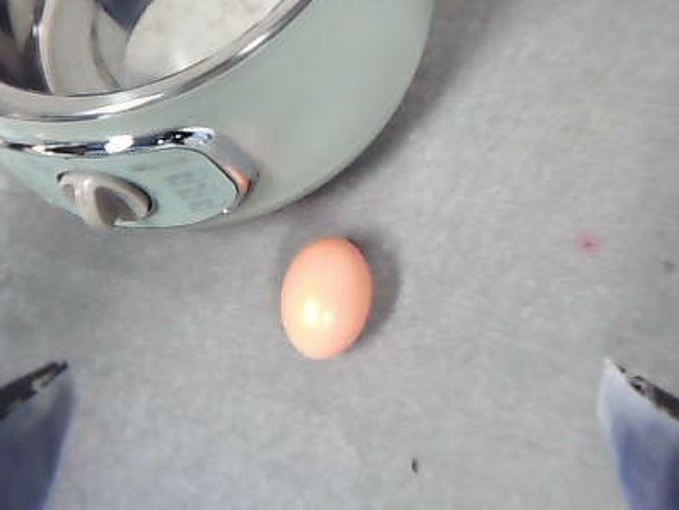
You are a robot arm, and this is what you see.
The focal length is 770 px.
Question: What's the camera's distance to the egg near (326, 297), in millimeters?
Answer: approximately 352 mm

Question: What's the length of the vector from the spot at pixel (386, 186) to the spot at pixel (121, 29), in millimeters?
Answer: approximately 179 mm

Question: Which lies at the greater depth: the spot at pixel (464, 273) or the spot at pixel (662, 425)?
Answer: the spot at pixel (464, 273)

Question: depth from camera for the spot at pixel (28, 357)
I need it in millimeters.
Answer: approximately 422 mm

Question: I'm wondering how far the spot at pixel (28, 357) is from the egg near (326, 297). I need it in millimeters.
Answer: approximately 180 mm

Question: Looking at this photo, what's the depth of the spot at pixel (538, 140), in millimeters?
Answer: approximately 388 mm

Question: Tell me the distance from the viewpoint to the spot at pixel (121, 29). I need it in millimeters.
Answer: approximately 438 mm

